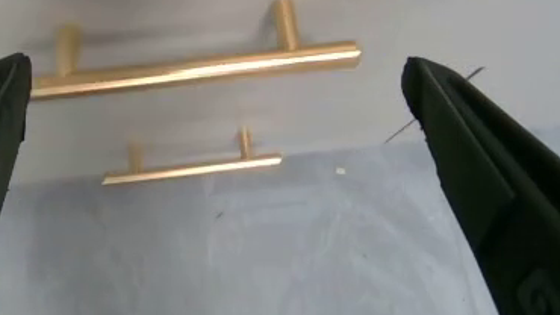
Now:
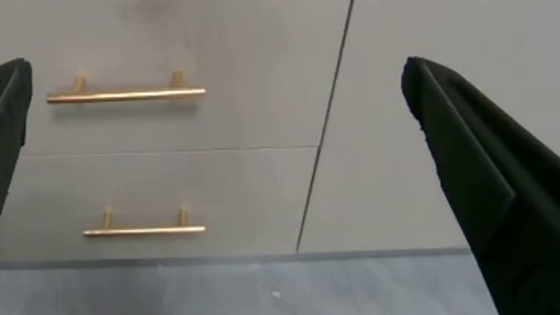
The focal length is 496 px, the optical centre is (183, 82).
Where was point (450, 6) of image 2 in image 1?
out of view
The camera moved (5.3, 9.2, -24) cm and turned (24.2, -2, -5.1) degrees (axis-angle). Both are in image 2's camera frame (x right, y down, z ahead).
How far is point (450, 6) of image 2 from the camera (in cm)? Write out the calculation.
Same point in image 1: out of view, so can't triangulate
Depth ≈ 48.6 cm
